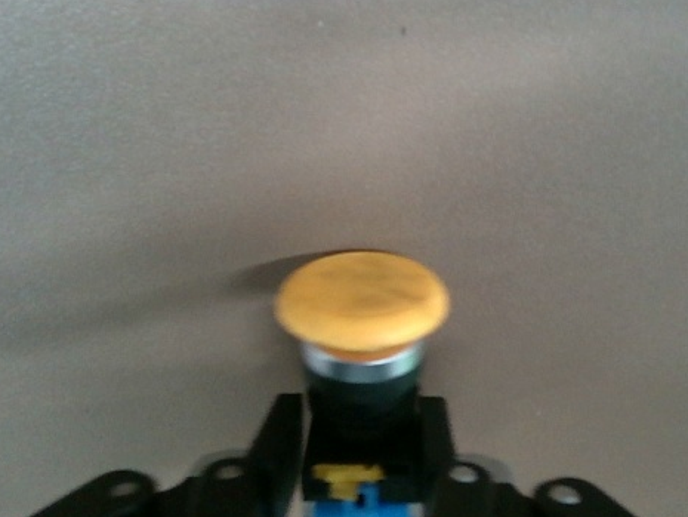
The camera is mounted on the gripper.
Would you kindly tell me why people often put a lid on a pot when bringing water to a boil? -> A lid keeps the heat and steam in, so the water boils sooner and less energy is used.
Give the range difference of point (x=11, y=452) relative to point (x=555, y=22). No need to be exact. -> Around 5 cm, I think.
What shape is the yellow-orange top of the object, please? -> It is rounded and wide, a bit like a mushroom cap.
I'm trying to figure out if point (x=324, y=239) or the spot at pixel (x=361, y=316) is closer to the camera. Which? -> Looks like the spot at pixel (x=361, y=316).
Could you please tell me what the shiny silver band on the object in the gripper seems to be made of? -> It seems to be made of metal, or of something with a metallic finish.
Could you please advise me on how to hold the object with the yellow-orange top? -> It would be best to hold it gently but steadily by its dark lower part, without pressing on the top.
